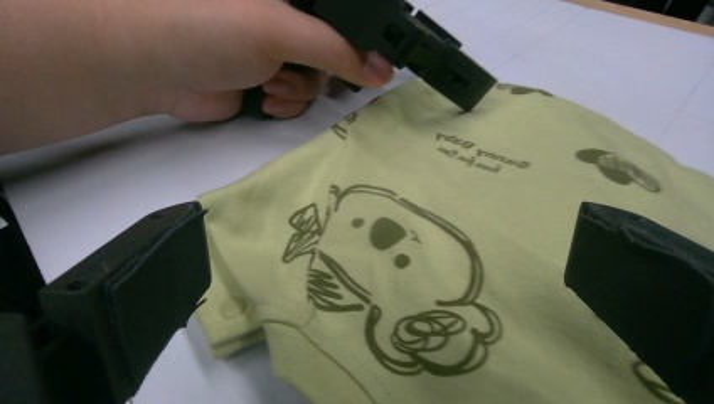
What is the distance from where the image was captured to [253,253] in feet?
0.487

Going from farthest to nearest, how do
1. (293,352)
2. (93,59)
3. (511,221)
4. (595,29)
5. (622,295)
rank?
1. (595,29)
2. (93,59)
3. (511,221)
4. (293,352)
5. (622,295)

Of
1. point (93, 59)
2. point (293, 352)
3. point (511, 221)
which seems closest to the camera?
point (293, 352)

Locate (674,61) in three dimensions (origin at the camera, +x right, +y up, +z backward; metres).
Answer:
(0.259, 0.114, -0.296)

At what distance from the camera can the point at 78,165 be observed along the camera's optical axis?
211mm

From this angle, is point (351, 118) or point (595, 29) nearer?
point (351, 118)

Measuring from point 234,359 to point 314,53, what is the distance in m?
0.142

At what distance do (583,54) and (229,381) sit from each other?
34.9 centimetres

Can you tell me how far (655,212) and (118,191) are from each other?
0.831 feet

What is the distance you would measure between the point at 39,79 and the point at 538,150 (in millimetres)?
236

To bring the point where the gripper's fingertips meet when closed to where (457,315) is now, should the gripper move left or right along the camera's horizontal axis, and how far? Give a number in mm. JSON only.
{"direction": "right", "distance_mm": 26}

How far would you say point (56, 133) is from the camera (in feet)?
0.616

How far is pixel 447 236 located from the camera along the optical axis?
0.478 ft

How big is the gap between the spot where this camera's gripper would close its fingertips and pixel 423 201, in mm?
55

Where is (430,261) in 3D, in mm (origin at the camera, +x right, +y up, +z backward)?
(28, -23, -139)

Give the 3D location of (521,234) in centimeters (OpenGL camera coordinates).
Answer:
(6.5, -1.3, -14.5)

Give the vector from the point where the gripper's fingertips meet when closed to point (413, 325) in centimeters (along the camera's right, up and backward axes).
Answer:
(1.1, -3.6, -1.3)

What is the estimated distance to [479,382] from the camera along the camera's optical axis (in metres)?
0.115

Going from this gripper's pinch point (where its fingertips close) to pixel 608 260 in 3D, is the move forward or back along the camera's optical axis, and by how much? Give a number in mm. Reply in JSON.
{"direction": "back", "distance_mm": 35}

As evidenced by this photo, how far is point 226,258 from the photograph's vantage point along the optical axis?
14.5 cm

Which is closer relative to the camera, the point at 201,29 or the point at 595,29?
the point at 201,29

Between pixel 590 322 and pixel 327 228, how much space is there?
98 millimetres

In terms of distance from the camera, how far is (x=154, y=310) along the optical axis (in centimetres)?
6.7

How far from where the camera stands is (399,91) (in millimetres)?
223

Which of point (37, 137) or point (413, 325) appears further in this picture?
point (37, 137)

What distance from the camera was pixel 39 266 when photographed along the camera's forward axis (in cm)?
16.6

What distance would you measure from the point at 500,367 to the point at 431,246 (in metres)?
0.048
